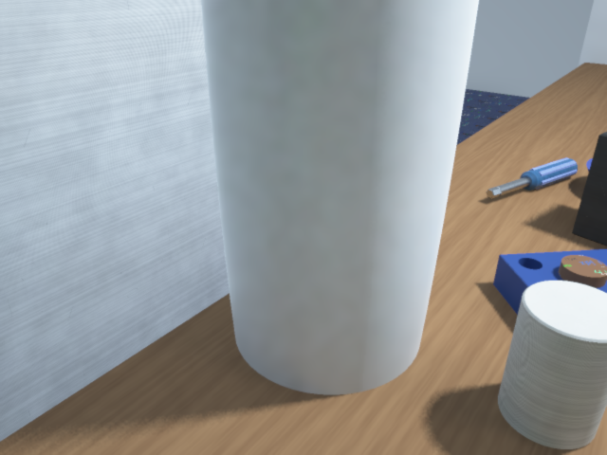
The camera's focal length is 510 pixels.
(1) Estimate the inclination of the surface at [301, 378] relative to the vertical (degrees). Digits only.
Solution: 3
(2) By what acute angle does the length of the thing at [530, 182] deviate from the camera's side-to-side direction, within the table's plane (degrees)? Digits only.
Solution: 34
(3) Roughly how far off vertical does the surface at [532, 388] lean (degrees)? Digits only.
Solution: 0
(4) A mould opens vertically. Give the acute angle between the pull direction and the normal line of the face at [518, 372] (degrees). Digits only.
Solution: 90
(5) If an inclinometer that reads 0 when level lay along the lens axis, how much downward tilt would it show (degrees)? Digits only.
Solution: 27
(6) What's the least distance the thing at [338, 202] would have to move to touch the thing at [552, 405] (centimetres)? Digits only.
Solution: 4.1
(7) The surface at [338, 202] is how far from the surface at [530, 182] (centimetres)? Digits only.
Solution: 33.2
